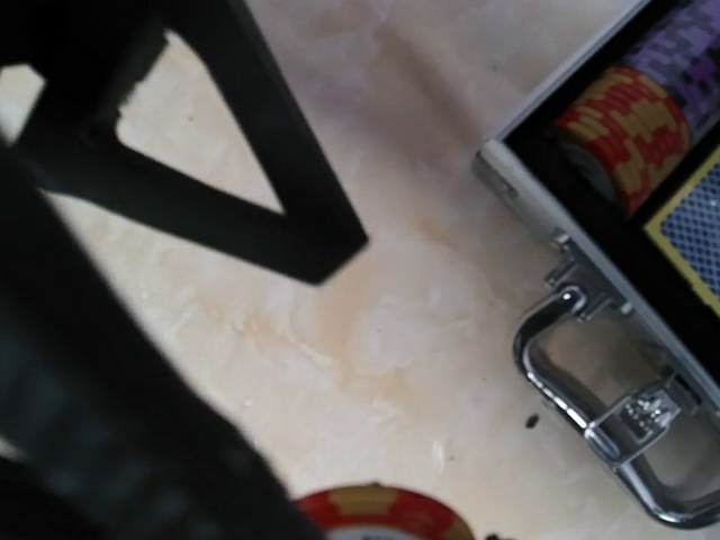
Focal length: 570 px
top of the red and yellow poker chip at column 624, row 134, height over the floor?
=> 4.5cm.
